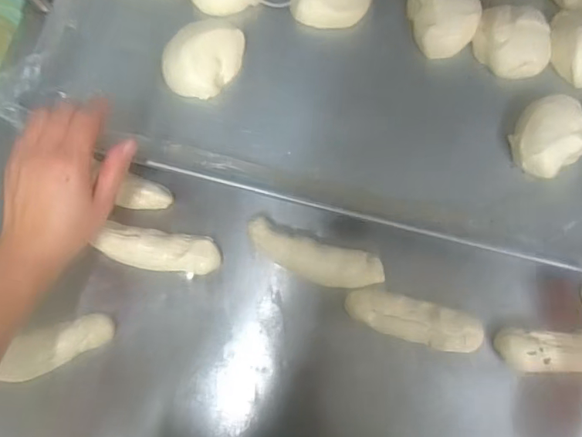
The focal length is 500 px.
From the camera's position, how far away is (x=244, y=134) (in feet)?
1.74

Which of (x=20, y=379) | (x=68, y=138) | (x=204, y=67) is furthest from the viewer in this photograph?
(x=204, y=67)

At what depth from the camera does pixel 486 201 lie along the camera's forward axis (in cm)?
50.2

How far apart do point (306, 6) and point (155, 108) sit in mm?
195

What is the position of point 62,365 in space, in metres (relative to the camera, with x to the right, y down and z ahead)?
(-0.206, 0.132, 0.469)

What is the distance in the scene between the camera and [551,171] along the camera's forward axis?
502 mm

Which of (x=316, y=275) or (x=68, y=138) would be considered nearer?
(x=68, y=138)

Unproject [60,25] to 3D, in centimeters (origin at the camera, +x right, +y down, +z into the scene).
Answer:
(-22.8, -19.2, 50.0)

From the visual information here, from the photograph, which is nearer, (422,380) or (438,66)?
(422,380)

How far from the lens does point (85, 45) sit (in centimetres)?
51.8

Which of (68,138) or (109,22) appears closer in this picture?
(68,138)

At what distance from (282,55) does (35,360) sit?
38.5 cm

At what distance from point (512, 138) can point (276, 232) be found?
0.27 meters

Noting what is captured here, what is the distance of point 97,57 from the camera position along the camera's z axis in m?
0.53

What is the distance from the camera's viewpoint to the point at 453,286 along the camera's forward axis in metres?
0.50

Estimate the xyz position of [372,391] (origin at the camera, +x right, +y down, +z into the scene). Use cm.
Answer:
(7.8, 16.4, 48.5)

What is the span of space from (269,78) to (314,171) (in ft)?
0.38

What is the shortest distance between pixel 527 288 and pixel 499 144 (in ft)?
0.50

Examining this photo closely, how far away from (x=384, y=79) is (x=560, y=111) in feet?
0.59

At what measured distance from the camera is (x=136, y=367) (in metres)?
0.49

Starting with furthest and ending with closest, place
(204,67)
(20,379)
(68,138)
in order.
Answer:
(204,67), (20,379), (68,138)

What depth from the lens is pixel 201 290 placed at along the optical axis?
0.50 metres

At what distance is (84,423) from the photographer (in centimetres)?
47.9
